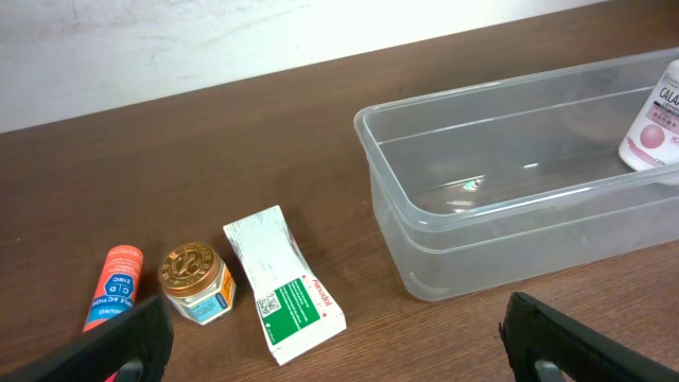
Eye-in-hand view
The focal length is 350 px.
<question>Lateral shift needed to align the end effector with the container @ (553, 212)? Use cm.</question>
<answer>Right 12.4 centimetres</answer>
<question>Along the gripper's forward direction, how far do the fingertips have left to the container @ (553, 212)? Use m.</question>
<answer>0.103 metres</answer>
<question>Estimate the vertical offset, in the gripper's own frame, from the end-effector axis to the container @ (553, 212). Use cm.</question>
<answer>Down 2.7 centimetres</answer>
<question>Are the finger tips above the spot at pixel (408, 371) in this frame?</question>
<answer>Yes</answer>
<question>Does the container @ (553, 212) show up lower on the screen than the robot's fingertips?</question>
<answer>No</answer>
